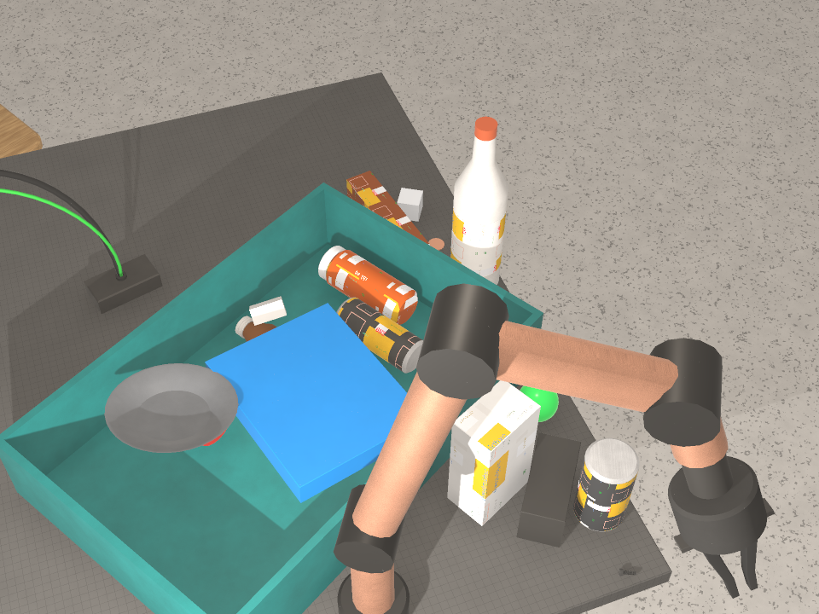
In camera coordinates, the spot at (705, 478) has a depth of 3 feet.
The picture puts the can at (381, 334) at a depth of 5 feet.
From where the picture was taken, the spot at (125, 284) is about 5 feet away.
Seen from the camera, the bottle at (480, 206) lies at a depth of 5 feet.
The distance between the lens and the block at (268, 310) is 5 feet.
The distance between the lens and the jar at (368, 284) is 5 feet.
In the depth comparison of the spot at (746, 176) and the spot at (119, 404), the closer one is the spot at (119, 404).
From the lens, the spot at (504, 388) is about 4 feet away.
